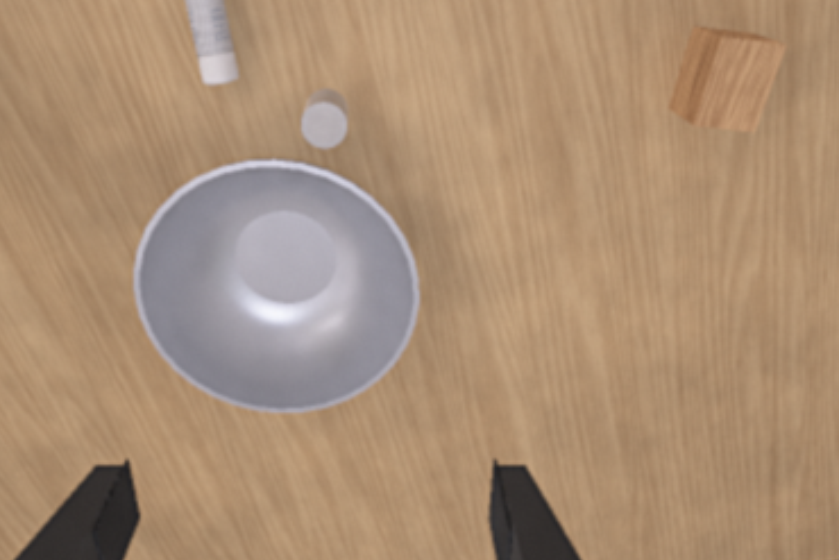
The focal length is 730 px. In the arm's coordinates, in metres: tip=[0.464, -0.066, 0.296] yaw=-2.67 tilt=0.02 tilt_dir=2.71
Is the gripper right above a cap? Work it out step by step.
Cap: pixel (325, 119)
Where the gripper would land: (347, 102)
Offset right in the image: about -0.011 m
Offset up in the image: about -0.001 m
Image right, in the arm's axes = (cos(yaw), sin(yaw)) = (cos(-2.67), sin(-2.67)) = (-0.891, -0.454)
Image up, in the arm's axes = (-sin(yaw), cos(yaw)) = (0.454, -0.891)
Move = offset right * image right + offset up * image up = -0.011 * (-0.891, -0.454) + (-0.001) * (0.454, -0.891) = (0.009, 0.006) m
Goal = tip + move = (0.464, -0.066) + (0.009, 0.006) = (0.473, -0.060) m
Length of the move = sqrt(0.009^2 + 0.006^2) = 0.011 m
Lined up (within 0.02 m)? 0.011 < 0.02, so yes
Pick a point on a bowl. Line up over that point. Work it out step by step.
Bowl: pixel (277, 286)
Where the gripper would land: (347, 102)
Offset right in the image: about -0.046 m
Offset up in the image: about -0.107 m
Image right, in the arm's axes = (cos(yaw), sin(yaw)) = (cos(-2.67), sin(-2.67)) = (-0.891, -0.454)
Image up, in the arm's axes = (-sin(yaw), cos(yaw)) = (0.454, -0.891)
Move = offset right * image right + offset up * image up = -0.046 * (-0.891, -0.454) + (-0.107) * (0.454, -0.891) = (-0.008, 0.116) m
Goal = tip + move = (0.464, -0.066) + (-0.008, 0.116) = (0.456, 0.050) m
Length of the move = sqrt((-0.008)^2 + 0.116^2) = 0.116 m
Already lined up (within 0.02 m)? 0.116 >= 0.02, so no
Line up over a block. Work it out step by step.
Block: pixel (726, 78)
Where the gripper would land: (347, 102)
Offset right in the image: about 0.182 m
Offset up in the image: about 0.017 m
Image right, in the arm's axes = (cos(yaw), sin(yaw)) = (cos(-2.67), sin(-2.67)) = (-0.891, -0.454)
Image up, in the arm's axes = (-sin(yaw), cos(yaw)) = (0.454, -0.891)
Move = offset right * image right + offset up * image up = 0.182 * (-0.891, -0.454) + 0.017 * (0.454, -0.891) = (-0.154, -0.098) m
Goal = tip + move = (0.464, -0.066) + (-0.154, -0.098) = (0.310, -0.164) m
Length of the move = sqrt((-0.154)^2 + (-0.098)^2) = 0.183 m
Already lined up (within 0.02 m)? 0.183 >= 0.02, so no
